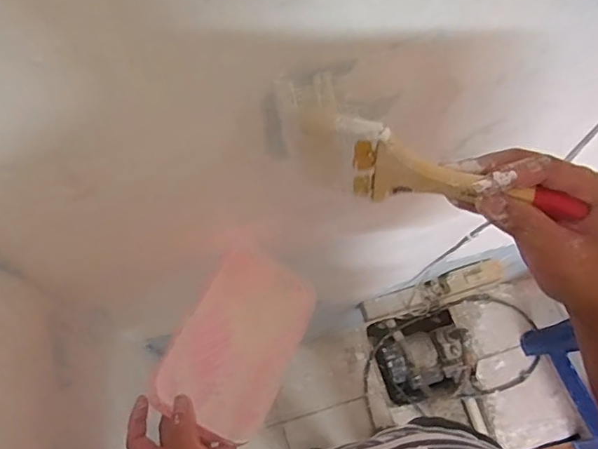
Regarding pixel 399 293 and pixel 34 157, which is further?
pixel 399 293

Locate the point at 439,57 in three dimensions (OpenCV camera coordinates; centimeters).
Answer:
(10.2, -12.2, 36.8)

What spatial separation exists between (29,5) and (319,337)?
1261mm

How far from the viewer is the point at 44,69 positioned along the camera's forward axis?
261 millimetres

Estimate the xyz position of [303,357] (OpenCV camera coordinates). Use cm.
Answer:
(1.0, 36.4, 136.9)

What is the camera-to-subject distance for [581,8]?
365 mm

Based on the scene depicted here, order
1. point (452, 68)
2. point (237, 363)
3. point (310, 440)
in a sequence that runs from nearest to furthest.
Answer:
point (452, 68), point (237, 363), point (310, 440)

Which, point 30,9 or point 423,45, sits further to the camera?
point 423,45

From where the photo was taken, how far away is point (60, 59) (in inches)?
10.12

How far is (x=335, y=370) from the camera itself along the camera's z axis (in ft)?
4.503

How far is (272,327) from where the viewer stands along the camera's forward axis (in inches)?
21.05

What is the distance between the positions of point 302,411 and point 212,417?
0.884 metres

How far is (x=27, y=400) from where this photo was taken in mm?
433

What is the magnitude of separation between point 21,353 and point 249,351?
21.8cm

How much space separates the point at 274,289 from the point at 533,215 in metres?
0.298

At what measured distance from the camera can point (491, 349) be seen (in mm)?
1429

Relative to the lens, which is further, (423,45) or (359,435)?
(359,435)

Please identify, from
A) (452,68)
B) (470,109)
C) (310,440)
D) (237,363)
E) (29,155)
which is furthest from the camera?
(310,440)

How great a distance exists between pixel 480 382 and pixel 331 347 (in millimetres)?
420

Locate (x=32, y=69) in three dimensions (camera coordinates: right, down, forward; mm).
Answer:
(-142, -83, 259)

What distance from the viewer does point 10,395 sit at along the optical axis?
0.407 metres

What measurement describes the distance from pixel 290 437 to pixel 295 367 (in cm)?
17.5

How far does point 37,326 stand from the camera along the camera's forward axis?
47.8cm
